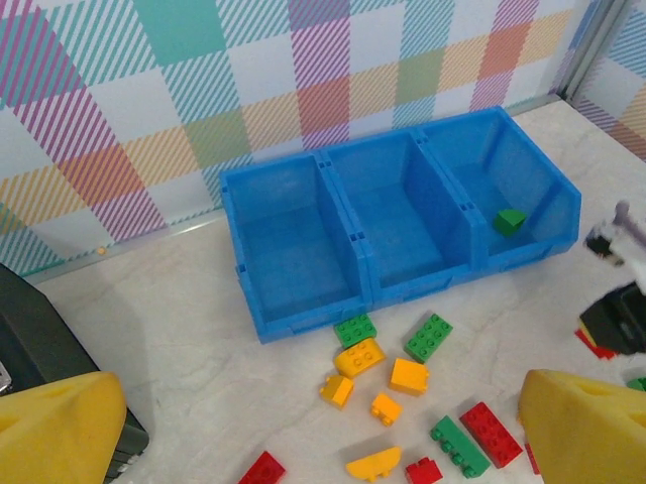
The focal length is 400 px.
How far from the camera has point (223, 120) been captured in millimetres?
581

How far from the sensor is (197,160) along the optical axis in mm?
615

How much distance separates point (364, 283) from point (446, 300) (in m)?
0.15

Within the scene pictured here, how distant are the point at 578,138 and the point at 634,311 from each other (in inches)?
20.07

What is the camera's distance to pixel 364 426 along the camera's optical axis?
47.7 centimetres

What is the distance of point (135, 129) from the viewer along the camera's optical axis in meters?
0.54

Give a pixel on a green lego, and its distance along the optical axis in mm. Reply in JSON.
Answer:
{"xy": [510, 221], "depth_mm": 596}

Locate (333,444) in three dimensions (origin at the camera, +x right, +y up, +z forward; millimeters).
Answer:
(19, -238, 467)

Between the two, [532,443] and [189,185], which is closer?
[532,443]

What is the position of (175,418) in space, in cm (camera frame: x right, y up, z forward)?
(-17.8, -22.0, 49.2)

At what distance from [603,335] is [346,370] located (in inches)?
11.07

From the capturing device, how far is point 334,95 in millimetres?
627

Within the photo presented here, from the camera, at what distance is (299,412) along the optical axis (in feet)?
1.60

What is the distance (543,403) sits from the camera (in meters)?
0.08

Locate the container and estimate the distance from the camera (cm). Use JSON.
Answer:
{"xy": [304, 316], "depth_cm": 50.2}

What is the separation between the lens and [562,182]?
53.6 centimetres

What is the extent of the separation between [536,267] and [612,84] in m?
0.47

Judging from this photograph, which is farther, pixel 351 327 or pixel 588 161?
pixel 588 161

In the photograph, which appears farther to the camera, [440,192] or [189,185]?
[189,185]
